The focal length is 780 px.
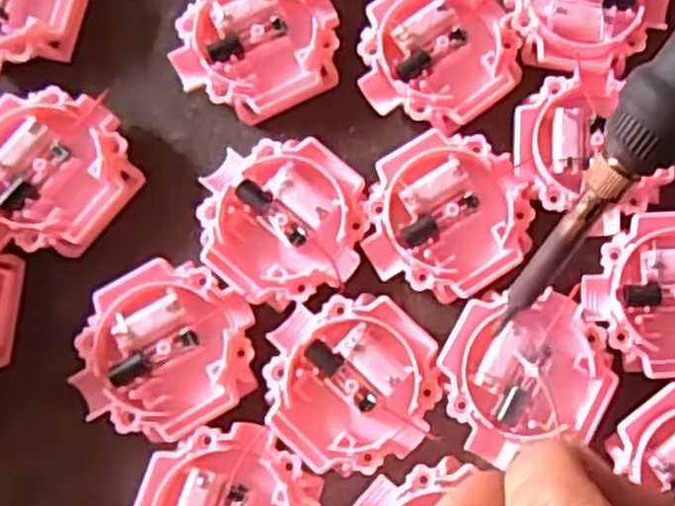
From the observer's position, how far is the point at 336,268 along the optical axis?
255mm

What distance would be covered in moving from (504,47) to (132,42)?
13.1 centimetres

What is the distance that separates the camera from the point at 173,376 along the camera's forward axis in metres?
0.256

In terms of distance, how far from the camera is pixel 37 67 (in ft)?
0.957

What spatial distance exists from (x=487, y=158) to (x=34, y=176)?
0.477ft

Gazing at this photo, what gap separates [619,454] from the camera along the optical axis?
0.229 meters

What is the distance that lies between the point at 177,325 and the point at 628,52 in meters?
0.173

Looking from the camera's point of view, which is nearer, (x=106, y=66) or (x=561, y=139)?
(x=561, y=139)

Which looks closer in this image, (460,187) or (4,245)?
(460,187)

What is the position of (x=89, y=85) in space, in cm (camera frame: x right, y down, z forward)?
(-8.4, -5.9, 29.0)

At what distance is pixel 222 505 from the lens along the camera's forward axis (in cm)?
24.3

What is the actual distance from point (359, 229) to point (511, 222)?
0.160 feet

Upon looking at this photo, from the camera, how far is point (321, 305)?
25.0 cm

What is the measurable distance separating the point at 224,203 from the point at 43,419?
3.60 inches

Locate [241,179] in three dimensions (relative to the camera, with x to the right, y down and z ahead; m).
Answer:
(-0.029, -0.024, 0.260)

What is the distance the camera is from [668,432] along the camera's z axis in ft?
0.743

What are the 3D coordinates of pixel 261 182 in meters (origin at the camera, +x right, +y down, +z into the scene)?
(-0.023, -0.023, 0.258)

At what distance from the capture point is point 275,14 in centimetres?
27.0

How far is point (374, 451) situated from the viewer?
0.787 ft

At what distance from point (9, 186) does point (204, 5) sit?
86 millimetres

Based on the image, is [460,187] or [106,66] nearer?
[460,187]
